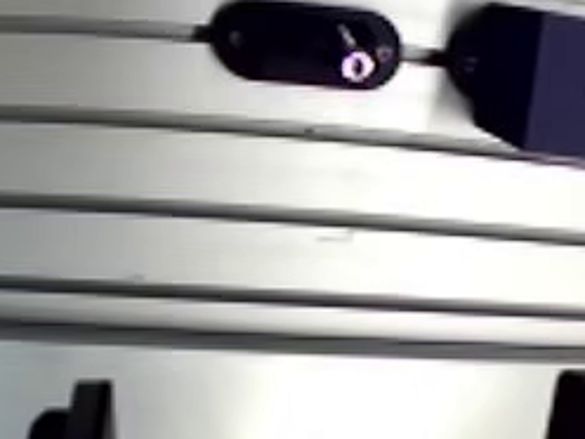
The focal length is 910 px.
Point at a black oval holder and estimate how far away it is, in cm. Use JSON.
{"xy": [303, 41], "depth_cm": 46.8}
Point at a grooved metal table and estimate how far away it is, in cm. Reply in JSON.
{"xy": [123, 197], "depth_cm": 51.1}
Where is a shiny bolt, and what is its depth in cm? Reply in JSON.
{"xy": [359, 64], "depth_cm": 44.0}
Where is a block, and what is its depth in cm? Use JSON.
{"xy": [564, 81], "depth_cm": 42.8}
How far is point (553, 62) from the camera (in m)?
0.425
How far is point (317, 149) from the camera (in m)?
0.506
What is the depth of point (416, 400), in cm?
55.5
